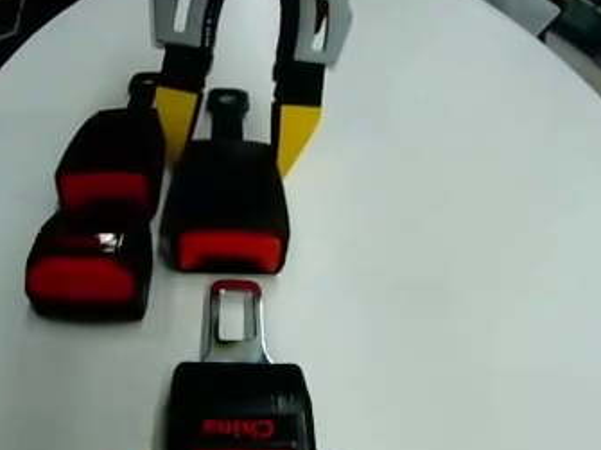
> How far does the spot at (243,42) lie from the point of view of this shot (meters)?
about 0.348 m
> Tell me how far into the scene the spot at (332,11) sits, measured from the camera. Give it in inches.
about 6.9 in
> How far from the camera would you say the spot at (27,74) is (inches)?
about 10.3 in
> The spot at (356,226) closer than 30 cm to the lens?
yep
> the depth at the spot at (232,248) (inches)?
about 6.2 in
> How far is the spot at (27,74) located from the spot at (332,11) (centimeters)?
about 27.4 cm
